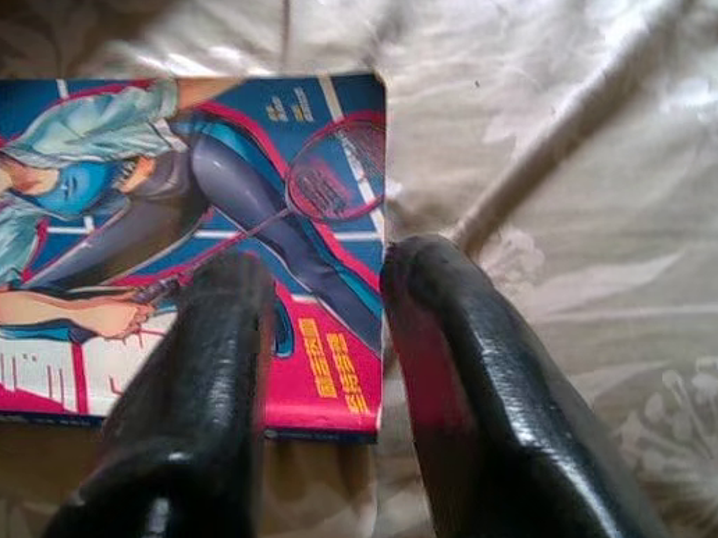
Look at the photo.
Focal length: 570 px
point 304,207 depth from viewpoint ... 195 mm
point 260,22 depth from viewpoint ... 259 mm
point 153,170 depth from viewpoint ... 203 mm
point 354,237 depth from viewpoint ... 191 mm
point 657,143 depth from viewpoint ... 234 mm
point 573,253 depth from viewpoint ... 206 mm
